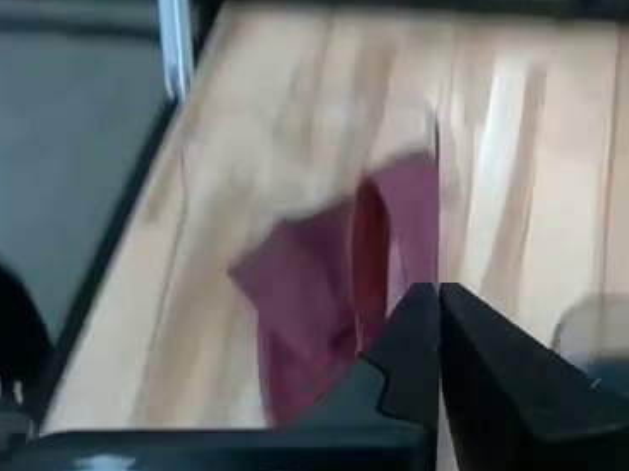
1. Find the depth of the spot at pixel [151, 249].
47.6 cm
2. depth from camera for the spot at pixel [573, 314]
36.4 cm
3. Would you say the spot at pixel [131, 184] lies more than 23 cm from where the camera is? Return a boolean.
true
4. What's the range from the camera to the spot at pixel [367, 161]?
45.6 cm
